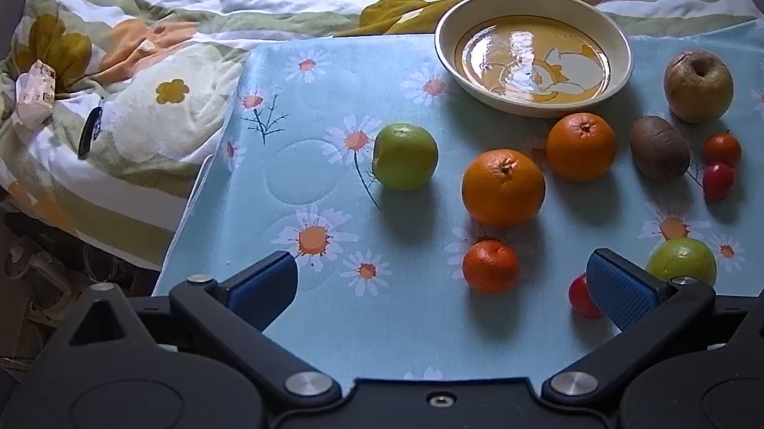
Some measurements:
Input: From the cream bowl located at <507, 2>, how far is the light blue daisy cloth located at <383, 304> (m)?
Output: I'd say 0.360 meters.
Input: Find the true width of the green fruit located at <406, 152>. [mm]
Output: I'd put it at 49 millimeters.
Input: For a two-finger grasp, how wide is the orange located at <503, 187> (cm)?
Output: Close to 6.0 centimeters.
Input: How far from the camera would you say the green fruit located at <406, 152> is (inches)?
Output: Depth: 13.1 inches.
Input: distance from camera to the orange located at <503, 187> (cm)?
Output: It's 30.7 centimeters away.
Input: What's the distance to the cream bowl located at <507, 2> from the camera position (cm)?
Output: It's 49.5 centimeters away.
